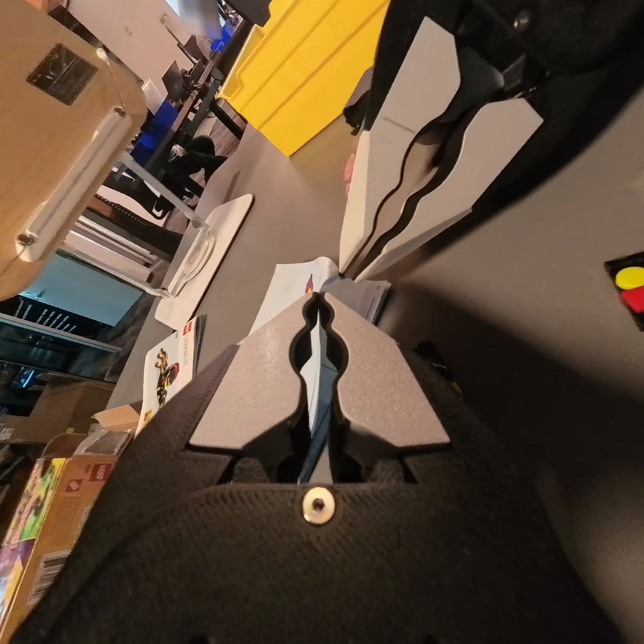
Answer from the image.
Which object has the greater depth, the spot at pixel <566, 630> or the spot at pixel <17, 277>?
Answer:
spot at pixel <17, 277>
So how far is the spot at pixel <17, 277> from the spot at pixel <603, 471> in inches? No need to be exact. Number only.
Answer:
18
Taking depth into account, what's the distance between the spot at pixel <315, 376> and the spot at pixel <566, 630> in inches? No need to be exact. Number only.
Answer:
5
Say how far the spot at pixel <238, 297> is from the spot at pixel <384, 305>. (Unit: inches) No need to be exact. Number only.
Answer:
7
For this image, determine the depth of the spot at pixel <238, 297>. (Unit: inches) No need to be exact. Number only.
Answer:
12
